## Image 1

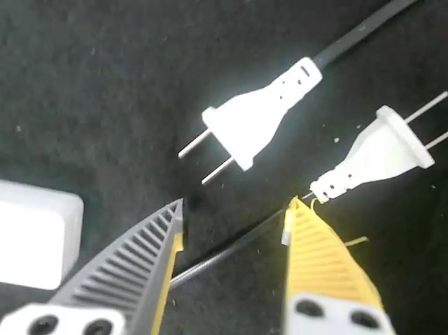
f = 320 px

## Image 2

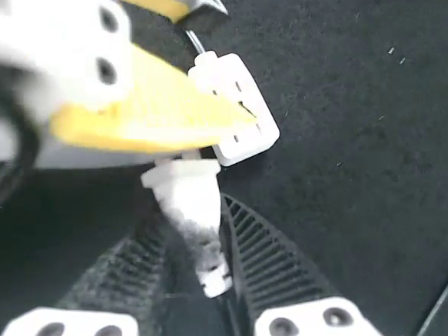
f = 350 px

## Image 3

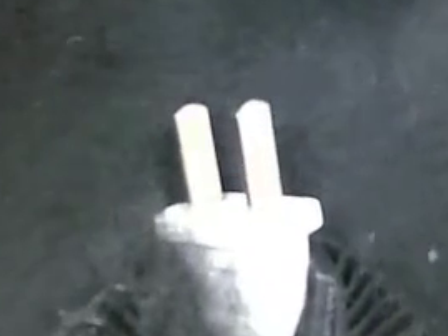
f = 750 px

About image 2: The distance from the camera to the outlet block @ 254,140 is 15.9 centimeters.
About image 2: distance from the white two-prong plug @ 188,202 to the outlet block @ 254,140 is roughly 6.1 centimeters
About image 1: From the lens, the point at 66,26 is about 9.6 centimeters away.
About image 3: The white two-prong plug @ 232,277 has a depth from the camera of 11.1 centimeters.
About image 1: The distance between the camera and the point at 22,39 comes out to 9.7 centimeters.
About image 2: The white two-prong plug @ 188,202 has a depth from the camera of 10.9 centimeters.
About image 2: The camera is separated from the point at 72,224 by 16.2 centimeters.
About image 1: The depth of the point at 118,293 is 8.1 centimeters.
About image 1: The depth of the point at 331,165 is 10.8 centimeters.
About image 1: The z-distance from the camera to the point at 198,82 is 10.0 centimeters.
